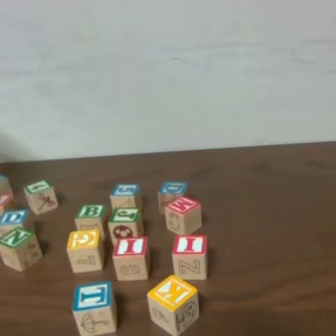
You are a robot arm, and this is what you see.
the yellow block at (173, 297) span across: 45 millimetres
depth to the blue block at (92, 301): 302 millimetres
